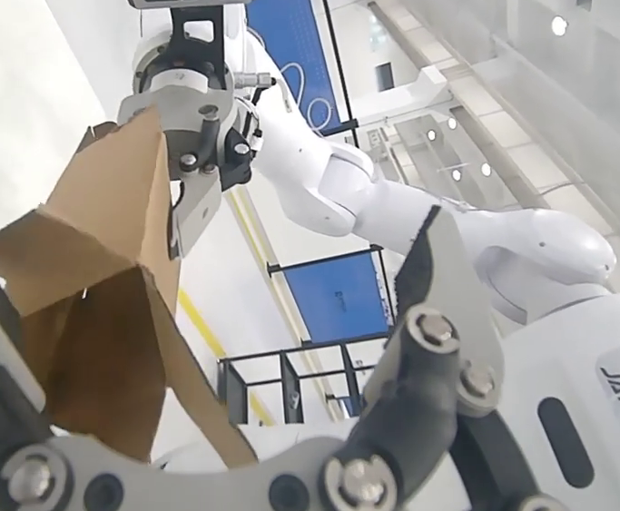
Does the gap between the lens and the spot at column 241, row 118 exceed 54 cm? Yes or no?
no

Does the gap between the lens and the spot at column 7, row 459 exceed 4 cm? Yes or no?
yes

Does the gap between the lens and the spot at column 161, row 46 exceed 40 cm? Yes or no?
no

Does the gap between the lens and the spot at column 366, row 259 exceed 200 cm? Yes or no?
yes

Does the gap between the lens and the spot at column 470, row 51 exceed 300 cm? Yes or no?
yes

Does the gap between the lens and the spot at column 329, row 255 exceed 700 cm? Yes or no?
no

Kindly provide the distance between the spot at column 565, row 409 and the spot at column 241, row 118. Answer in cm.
35.3 cm

